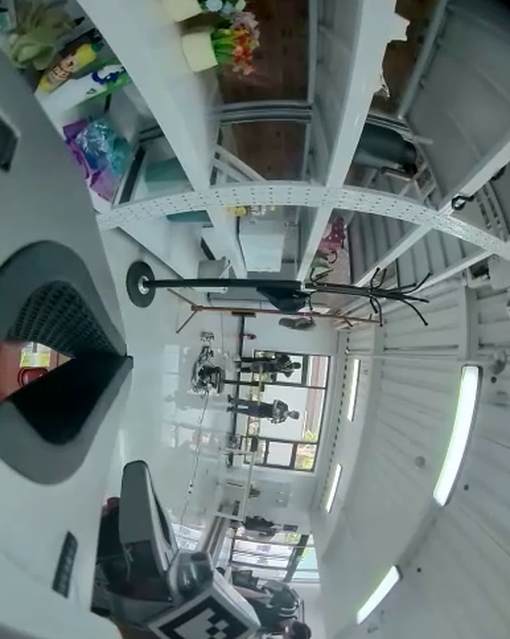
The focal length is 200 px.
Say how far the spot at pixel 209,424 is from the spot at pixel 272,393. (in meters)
2.38m
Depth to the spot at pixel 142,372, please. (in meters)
1.17m
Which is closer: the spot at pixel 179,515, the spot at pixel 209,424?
the spot at pixel 179,515
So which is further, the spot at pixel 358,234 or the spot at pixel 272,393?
the spot at pixel 272,393
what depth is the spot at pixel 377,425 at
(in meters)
2.99m
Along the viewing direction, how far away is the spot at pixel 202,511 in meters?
2.45m
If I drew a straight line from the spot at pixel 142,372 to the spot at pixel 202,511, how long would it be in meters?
3.28m
